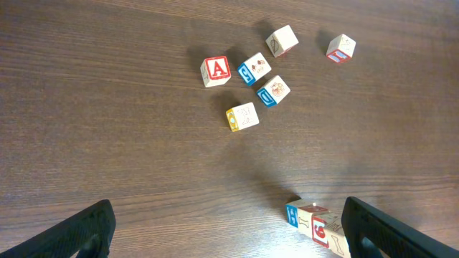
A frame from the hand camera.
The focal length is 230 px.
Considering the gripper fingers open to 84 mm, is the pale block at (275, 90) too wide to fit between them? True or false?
false
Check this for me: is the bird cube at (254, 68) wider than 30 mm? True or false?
true
